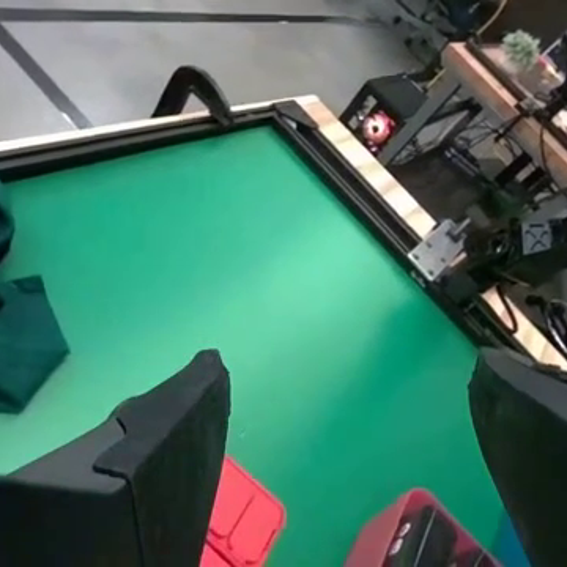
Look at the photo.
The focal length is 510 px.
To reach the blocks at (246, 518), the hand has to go left.
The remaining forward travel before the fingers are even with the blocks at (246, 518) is 14.0 cm.
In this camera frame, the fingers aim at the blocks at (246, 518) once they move down.
